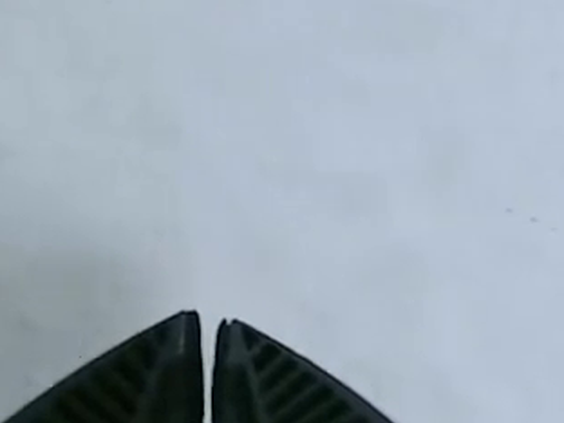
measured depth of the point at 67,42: 6 inches
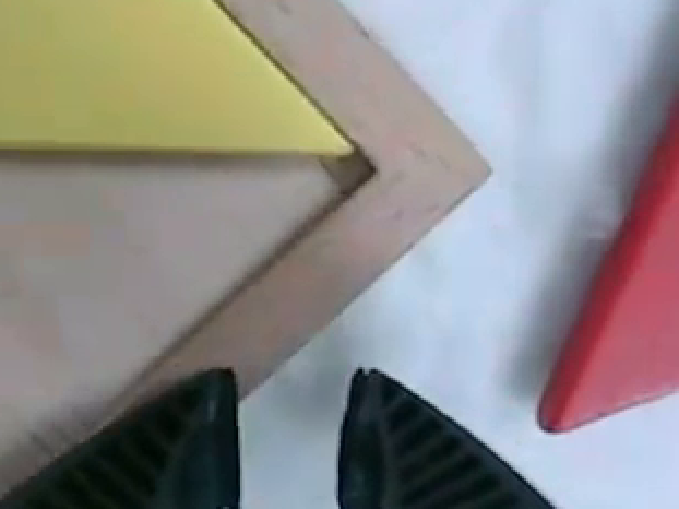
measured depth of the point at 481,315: 5 inches
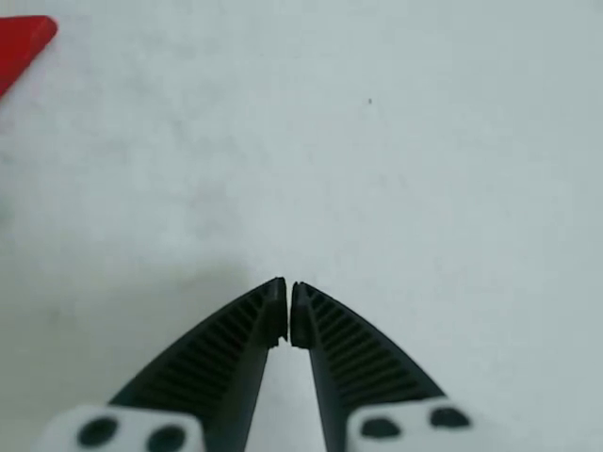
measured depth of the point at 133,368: 6 inches
